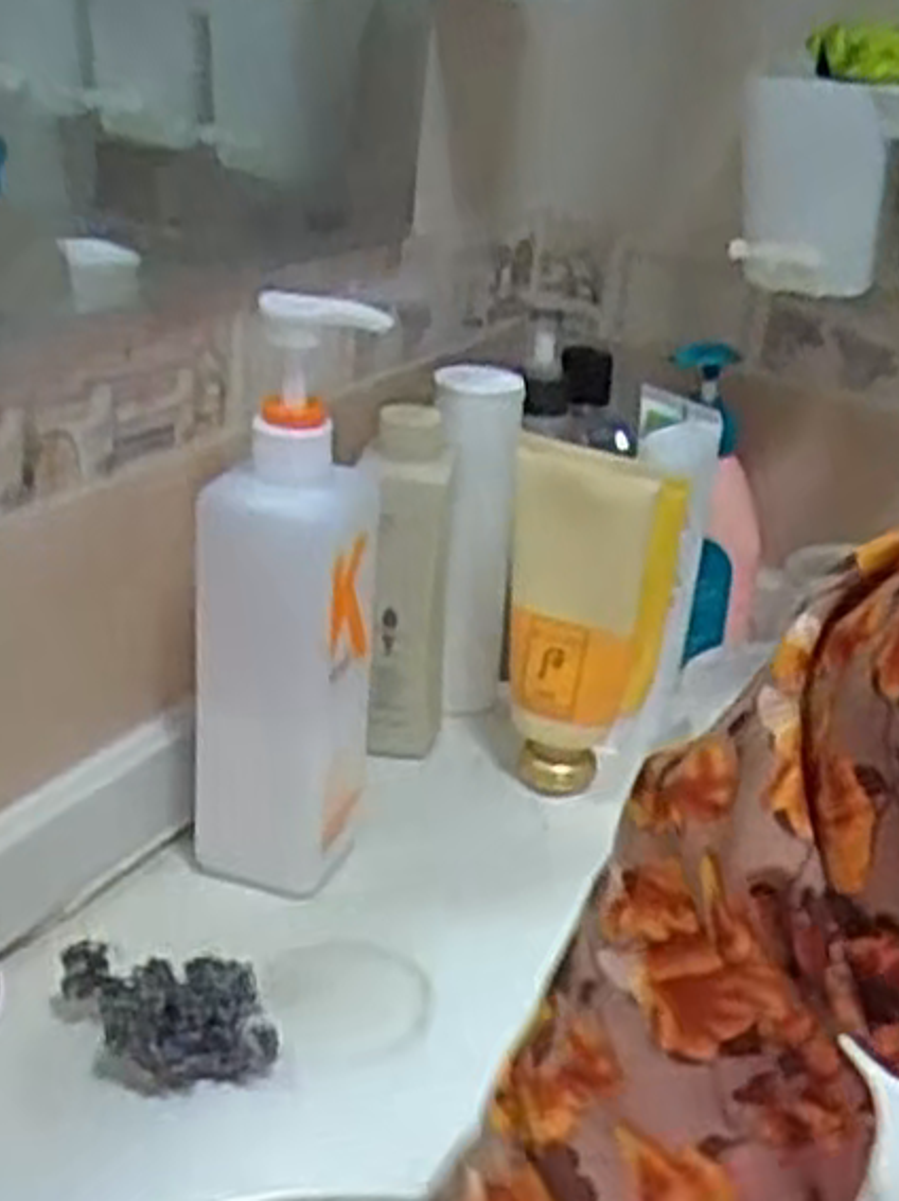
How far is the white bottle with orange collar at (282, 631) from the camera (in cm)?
65.1
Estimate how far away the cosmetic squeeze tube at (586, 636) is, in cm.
76.5
